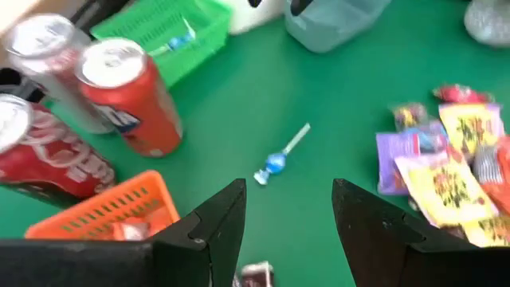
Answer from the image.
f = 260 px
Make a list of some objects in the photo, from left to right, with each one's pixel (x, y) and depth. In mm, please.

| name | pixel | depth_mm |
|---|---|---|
| red soda can | [41, 156] | 190 |
| silver soda can | [47, 48] | 220 |
| red soda can | [117, 76] | 205 |
| orange plastic basket | [146, 194] | 247 |
| green plastic basket | [151, 24] | 379 |
| blue lollipop | [275, 163] | 286 |
| translucent plastic container | [320, 25] | 342 |
| purple snack packet | [390, 146] | 283 |
| yellow snack packet | [445, 188] | 259 |
| red wrapped candy | [455, 93] | 330 |
| yellow snack packet | [468, 127] | 313 |
| yellow snack packet | [493, 232] | 253 |

